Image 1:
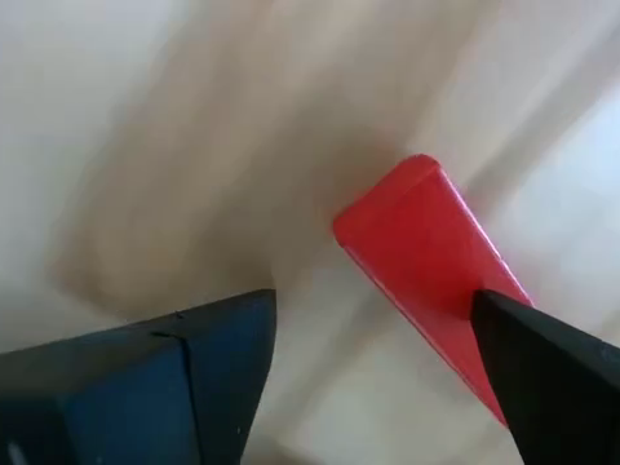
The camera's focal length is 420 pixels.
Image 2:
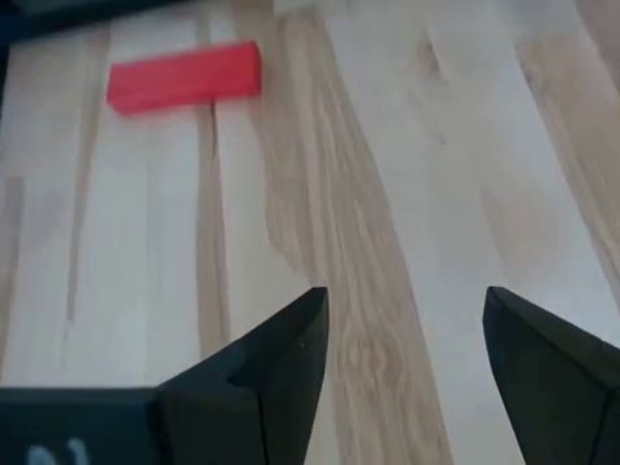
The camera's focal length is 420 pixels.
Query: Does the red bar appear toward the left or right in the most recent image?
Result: left
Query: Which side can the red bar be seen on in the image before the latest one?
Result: right
